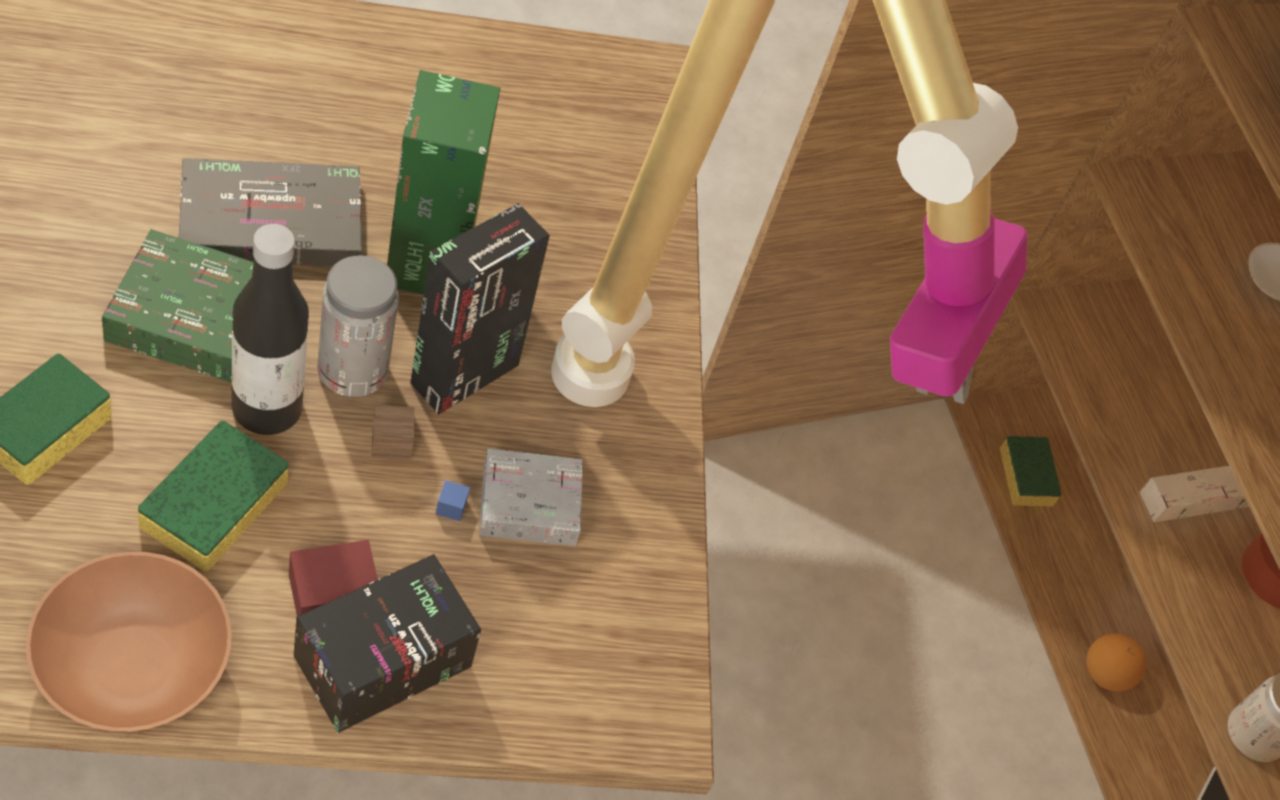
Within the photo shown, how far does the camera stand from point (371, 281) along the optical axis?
149.5 centimetres

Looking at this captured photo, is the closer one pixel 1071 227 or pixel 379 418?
pixel 379 418

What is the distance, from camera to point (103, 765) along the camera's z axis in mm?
2064

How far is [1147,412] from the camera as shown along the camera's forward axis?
2.30 meters

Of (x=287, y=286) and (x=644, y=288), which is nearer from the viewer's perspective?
(x=287, y=286)

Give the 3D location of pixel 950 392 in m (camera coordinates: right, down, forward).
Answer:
(0.213, -0.005, 1.247)

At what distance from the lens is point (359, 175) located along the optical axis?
169.0 centimetres

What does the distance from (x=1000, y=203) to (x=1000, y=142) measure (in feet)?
3.47

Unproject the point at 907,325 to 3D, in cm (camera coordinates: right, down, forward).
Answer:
(18.4, -5.1, 124.5)

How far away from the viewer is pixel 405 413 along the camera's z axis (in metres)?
1.55

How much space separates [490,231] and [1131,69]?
90.5 centimetres

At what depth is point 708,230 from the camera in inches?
105.41

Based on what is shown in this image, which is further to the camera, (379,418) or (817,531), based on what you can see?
(817,531)

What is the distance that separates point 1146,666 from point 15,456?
5.030 feet

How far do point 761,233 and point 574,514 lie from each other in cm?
66.2

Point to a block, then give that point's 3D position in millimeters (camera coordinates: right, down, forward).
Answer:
(329, 573), at (-247, 138, 1443)

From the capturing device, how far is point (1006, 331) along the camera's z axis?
8.061 feet

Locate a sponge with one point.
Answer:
(213,495)

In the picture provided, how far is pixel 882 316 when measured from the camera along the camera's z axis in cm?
232.8
